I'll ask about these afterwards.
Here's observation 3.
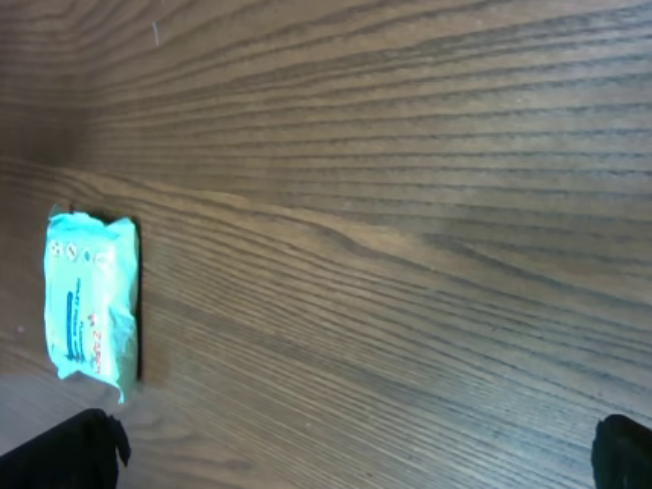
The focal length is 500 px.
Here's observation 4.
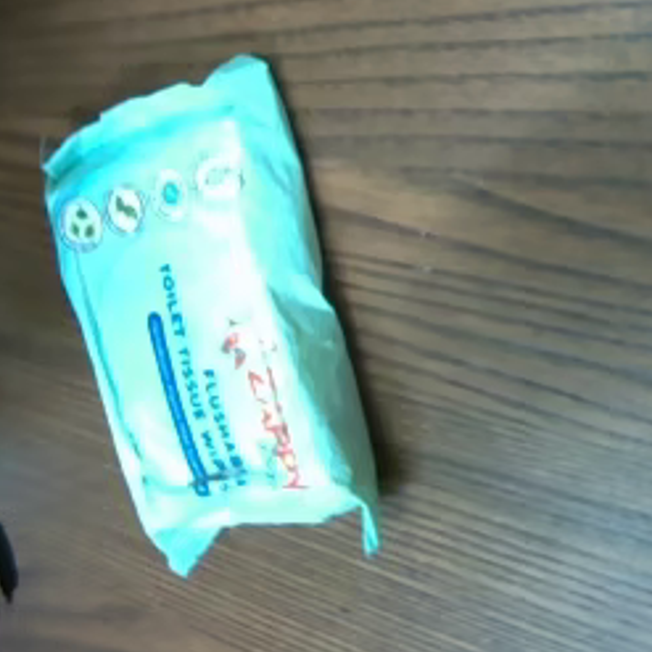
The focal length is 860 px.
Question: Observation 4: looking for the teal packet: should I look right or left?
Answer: Left

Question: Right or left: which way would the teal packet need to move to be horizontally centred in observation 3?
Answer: Right

